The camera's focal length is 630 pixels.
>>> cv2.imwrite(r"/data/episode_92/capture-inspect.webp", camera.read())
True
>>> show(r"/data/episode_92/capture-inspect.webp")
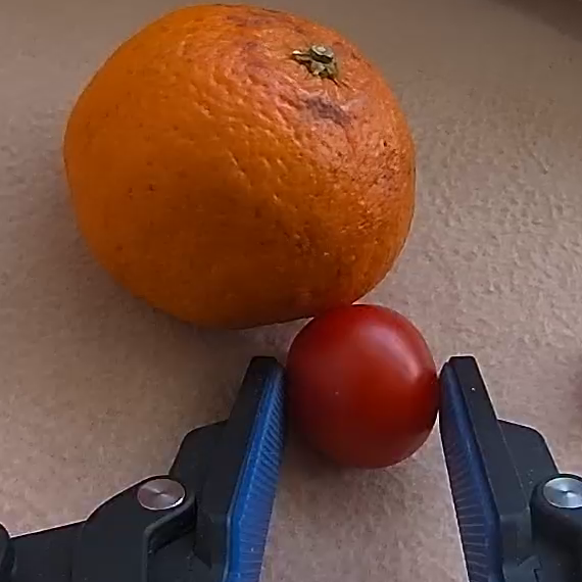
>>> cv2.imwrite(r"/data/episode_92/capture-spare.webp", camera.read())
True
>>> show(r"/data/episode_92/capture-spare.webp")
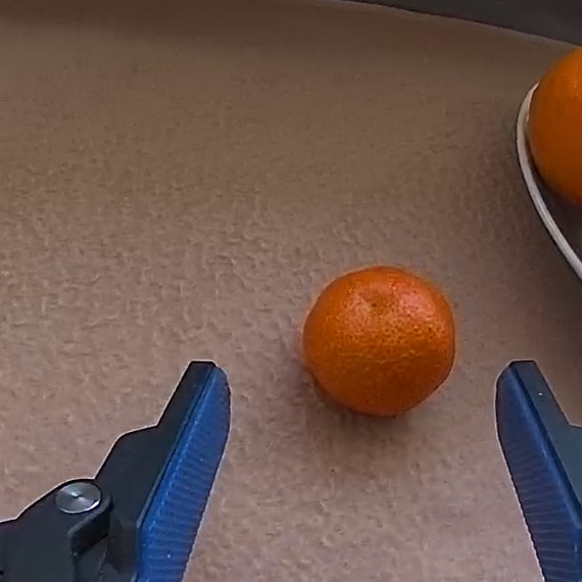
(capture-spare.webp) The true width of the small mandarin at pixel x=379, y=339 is 3.7 cm.
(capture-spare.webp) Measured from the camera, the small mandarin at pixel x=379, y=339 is 14.0 cm away.
